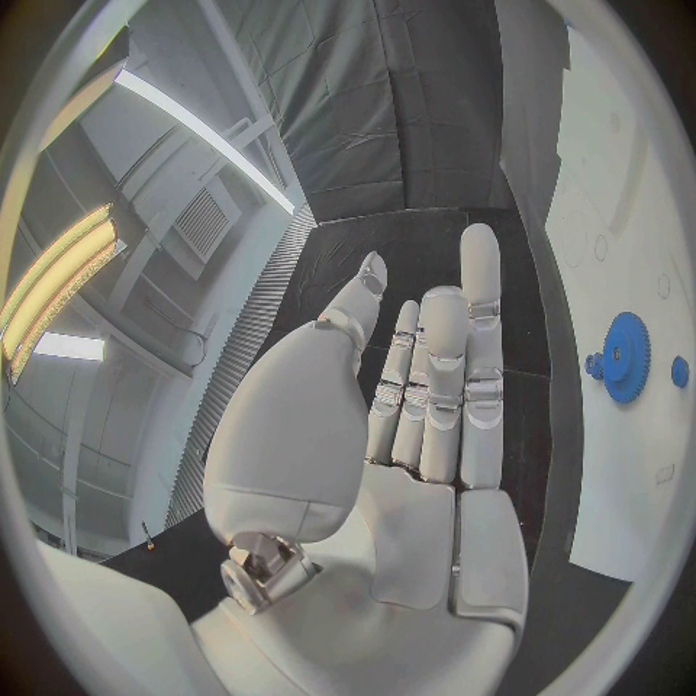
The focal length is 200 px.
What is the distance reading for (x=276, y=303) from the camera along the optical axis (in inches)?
55.67

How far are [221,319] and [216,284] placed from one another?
35.0 centimetres

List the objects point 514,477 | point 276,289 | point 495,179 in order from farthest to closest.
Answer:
point 276,289 > point 495,179 > point 514,477

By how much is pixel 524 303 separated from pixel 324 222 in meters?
1.375

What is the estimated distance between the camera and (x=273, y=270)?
1630 mm

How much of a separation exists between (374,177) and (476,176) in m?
0.583

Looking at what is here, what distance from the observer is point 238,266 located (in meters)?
1.901

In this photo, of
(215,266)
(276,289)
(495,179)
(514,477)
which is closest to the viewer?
(514,477)

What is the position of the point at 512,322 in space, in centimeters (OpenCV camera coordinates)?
(69.7, -9.2, 67.8)

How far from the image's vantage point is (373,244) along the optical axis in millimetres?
1101

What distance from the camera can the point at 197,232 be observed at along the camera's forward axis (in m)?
1.548

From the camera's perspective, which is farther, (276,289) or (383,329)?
(276,289)

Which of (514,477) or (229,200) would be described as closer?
(514,477)

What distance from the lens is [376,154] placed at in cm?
88.7

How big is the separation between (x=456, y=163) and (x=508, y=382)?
0.908 m

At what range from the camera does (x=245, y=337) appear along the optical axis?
143.6 centimetres

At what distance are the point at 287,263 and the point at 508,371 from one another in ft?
5.312

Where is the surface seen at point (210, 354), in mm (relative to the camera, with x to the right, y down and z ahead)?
(-1363, 42, 1632)

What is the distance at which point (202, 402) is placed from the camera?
1.323 meters

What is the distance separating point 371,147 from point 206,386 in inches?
74.85

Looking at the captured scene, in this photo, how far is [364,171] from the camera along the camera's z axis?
99.2 centimetres

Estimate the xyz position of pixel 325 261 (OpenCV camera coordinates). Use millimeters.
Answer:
(-164, -451, 1214)

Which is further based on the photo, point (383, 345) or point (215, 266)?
point (215, 266)
